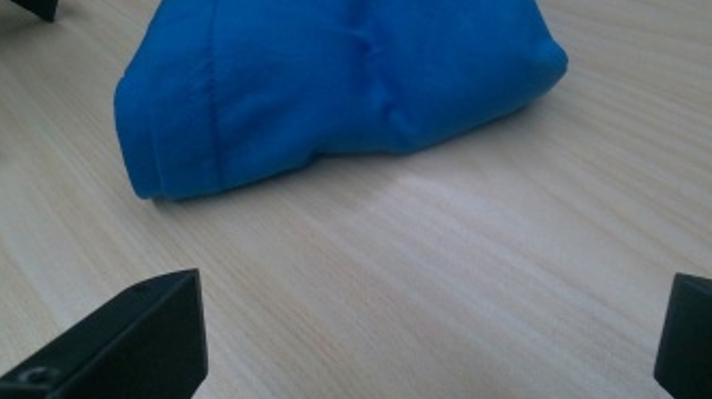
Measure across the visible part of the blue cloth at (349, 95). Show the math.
True size ≈ 13.8 cm
Endpoints: (116, 95), (537, 95)
Size in the image = 537 − 116 = 421 px
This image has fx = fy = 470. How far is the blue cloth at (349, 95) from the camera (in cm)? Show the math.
Depth = focal length × true size / size in the image = 470 × 13.8 / 421 = 15.4 cm
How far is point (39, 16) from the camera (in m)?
0.239
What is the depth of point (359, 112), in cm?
15.8
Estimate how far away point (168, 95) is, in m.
0.145
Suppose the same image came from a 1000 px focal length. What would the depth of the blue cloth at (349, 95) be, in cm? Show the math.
Depth = focal length × true size / size in the image = 1000 × 13.8 / 421 = 32.8 cm
